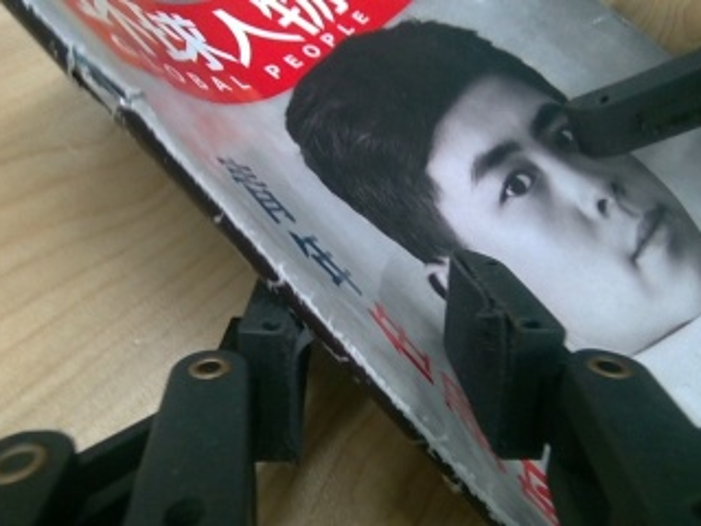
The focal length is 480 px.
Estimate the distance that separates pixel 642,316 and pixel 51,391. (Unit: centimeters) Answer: Approximately 14.5 centimeters.
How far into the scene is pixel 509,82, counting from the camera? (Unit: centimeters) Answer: 17.5 centimeters from the camera.
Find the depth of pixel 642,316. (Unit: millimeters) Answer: Its depth is about 125 millimeters.
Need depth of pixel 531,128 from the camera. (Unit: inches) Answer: Looks like 6.5 inches.
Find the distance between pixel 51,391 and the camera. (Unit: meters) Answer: 0.103 meters.
